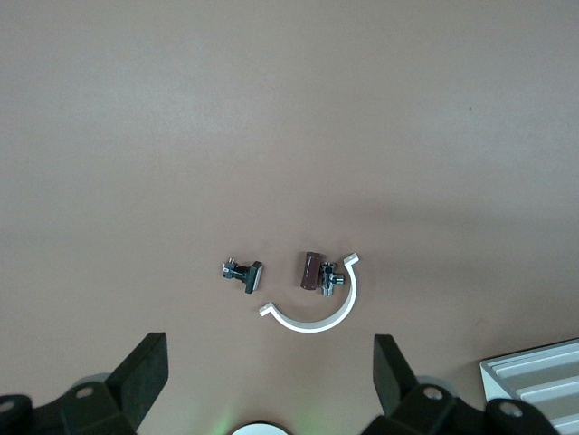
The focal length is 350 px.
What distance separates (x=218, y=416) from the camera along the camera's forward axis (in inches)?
26.74

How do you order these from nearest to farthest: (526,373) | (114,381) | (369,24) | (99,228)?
(114,381) → (369,24) → (99,228) → (526,373)

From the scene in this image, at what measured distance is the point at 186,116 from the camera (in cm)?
56.8

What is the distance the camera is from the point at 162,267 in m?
0.619

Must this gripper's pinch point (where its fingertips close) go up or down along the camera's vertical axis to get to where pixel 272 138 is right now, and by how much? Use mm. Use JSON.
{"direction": "up", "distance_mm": 199}

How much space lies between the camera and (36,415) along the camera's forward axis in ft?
0.332

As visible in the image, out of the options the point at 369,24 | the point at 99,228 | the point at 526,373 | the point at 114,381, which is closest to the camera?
the point at 114,381

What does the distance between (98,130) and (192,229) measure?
0.222m

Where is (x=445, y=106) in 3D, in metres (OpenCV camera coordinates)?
(0.251, -0.188, 0.570)

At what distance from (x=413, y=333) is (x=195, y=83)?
1.901ft

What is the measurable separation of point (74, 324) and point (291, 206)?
45.5 cm

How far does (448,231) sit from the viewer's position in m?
0.612

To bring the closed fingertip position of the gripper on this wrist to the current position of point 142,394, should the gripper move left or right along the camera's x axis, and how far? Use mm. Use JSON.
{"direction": "left", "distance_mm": 44}

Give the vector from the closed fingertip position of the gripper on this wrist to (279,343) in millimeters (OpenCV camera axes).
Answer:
(-14, 163, 486)

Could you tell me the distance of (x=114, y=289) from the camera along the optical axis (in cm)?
62.6

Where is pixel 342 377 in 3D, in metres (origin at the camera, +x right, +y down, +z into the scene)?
(0.096, 0.297, 0.666)

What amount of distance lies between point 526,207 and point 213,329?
0.597m

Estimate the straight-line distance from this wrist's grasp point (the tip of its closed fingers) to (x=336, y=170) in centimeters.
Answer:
45.8

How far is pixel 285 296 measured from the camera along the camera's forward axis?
632mm

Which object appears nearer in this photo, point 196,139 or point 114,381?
point 114,381

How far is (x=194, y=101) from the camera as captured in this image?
1.850ft

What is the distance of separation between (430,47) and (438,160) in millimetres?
179

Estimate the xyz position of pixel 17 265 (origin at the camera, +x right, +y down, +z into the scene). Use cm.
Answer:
(-48.5, 7.7, 61.3)

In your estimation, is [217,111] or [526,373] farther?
[526,373]

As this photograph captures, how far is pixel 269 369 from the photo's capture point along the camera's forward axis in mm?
660
